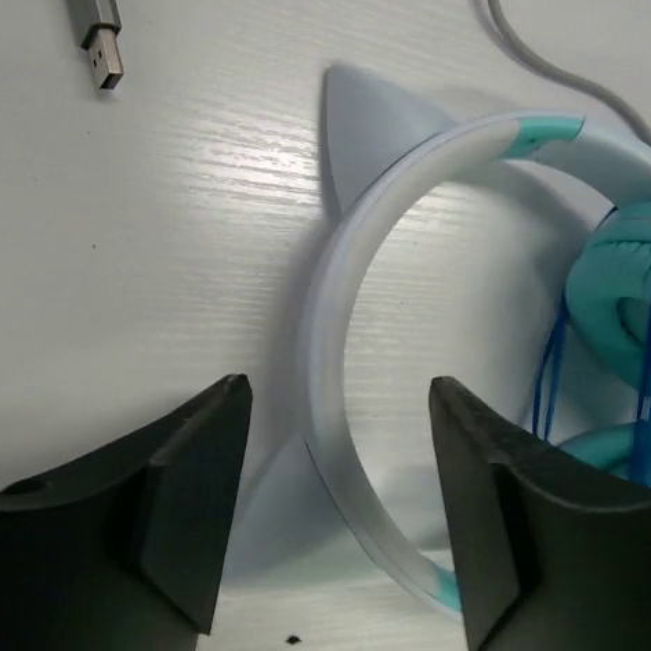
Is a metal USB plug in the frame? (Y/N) Y.
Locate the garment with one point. Not in frame.
